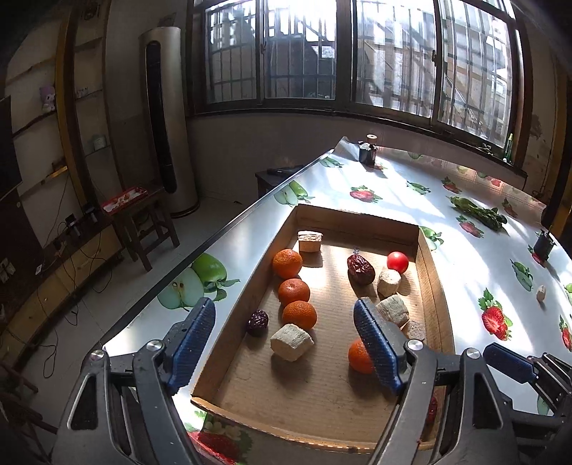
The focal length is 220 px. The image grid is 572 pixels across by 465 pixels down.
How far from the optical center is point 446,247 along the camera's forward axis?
0.311 m

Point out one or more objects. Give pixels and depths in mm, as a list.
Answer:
- shallow cardboard tray (434, 286): 213 mm
- dark jar (368, 152): 617 mm
- red tomato (397, 262): 251 mm

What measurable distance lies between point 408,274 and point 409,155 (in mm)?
557

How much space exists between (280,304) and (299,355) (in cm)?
7.0

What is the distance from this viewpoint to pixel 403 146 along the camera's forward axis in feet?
3.643

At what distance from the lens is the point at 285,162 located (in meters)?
1.542

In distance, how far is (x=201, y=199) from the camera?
2.089 m

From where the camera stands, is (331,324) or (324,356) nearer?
(324,356)

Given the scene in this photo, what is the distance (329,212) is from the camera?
0.331m

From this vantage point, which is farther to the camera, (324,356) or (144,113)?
(144,113)

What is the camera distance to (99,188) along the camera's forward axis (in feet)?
4.049

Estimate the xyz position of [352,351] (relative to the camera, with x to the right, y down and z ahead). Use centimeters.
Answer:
(5.8, 9.5, 16.5)

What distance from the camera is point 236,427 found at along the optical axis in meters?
0.129

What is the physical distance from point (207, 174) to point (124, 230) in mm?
956

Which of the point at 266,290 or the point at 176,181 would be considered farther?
the point at 176,181

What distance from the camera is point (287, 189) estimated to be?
0.415m

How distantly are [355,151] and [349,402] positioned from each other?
708mm

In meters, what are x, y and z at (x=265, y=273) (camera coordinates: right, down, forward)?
(-0.022, 0.037, 0.247)
